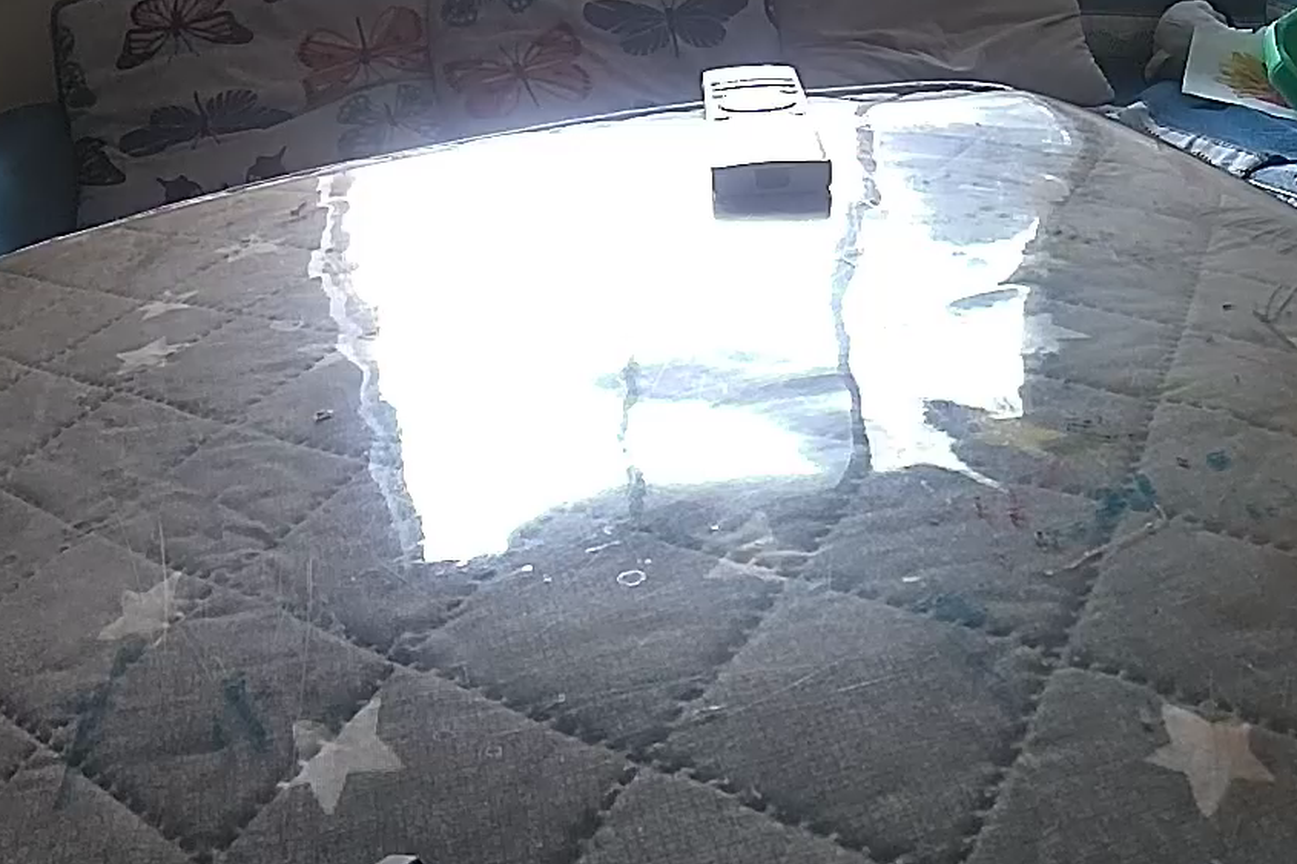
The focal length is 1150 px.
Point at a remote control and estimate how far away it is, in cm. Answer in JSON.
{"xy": [766, 143], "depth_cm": 43.0}
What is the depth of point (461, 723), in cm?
19.6
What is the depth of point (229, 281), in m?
0.37
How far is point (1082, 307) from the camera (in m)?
0.34
